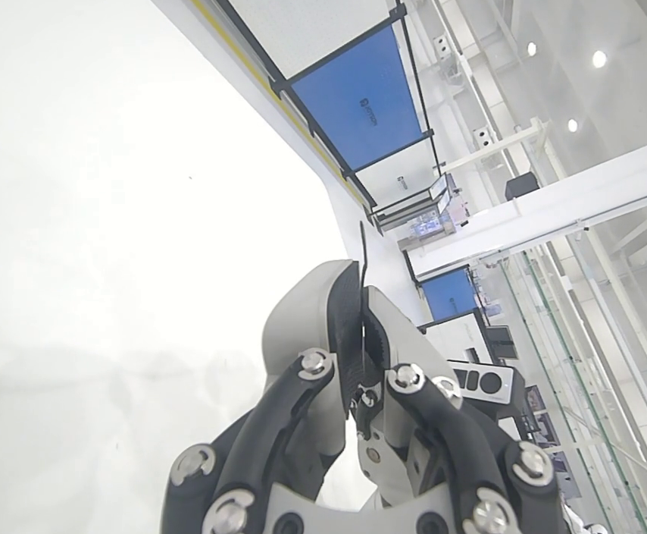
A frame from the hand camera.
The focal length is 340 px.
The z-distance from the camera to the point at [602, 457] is 395 cm.
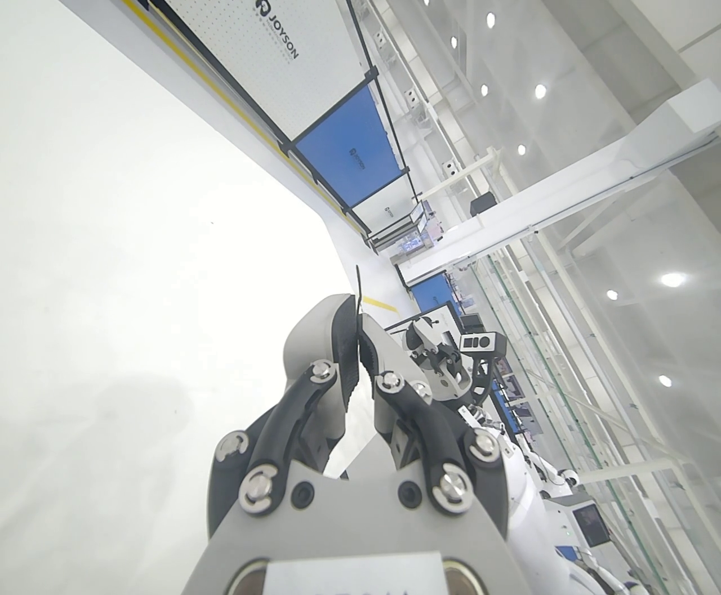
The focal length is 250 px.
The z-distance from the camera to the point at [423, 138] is 432 cm.
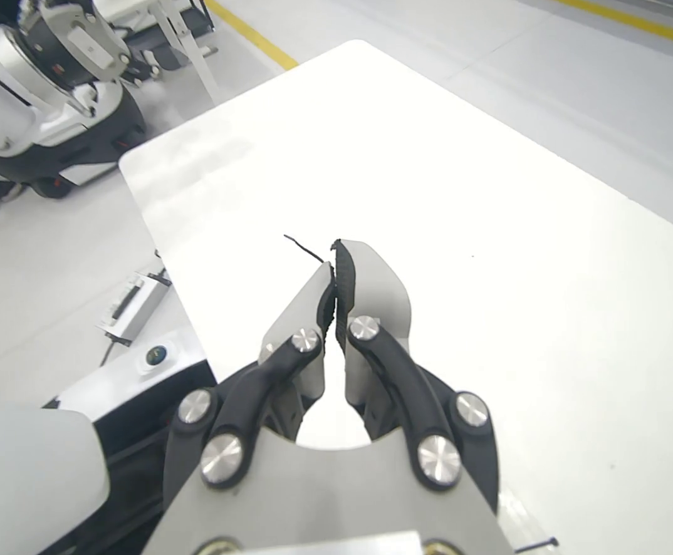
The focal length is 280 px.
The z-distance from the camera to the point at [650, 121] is 102 cm.
